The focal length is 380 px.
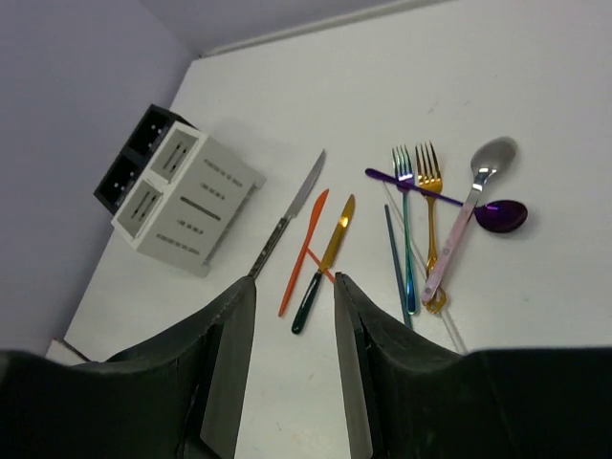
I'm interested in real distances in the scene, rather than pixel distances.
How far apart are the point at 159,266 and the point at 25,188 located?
0.31 meters

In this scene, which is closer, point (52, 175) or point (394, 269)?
point (394, 269)

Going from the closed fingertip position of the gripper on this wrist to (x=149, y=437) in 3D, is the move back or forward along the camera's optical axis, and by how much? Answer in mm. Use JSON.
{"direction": "back", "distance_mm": 92}

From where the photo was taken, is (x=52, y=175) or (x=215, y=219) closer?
(x=215, y=219)

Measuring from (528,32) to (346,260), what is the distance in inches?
14.68

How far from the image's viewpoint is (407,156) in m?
0.49

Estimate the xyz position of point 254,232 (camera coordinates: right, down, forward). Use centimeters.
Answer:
(-8.2, 0.1, 58.8)

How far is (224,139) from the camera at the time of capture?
732 millimetres

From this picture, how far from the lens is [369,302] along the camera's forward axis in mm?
108

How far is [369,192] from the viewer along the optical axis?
506 mm

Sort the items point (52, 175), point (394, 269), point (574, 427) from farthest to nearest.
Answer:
point (52, 175) → point (394, 269) → point (574, 427)

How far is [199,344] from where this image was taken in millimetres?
80

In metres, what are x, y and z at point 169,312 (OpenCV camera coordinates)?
(-0.227, 0.131, 0.619)

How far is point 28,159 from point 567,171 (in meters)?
0.86

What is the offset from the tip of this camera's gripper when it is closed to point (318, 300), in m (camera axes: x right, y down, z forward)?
(0.019, 0.068, 0.333)

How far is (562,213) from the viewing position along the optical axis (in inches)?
14.64

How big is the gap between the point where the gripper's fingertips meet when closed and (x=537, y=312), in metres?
0.30

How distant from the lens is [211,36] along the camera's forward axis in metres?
0.89

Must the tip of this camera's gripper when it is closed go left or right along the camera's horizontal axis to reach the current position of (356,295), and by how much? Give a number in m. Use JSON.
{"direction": "right", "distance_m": 0.020}

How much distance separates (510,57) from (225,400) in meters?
0.54

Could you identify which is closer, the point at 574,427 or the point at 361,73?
the point at 574,427

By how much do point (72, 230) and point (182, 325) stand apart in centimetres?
83.6

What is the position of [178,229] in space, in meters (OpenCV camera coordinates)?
(-0.188, -0.005, 0.547)

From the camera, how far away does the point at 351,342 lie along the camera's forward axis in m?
0.09

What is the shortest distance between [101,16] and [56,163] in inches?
12.45

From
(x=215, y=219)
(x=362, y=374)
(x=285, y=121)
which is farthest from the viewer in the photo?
(x=285, y=121)

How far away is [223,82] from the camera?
82.1 cm
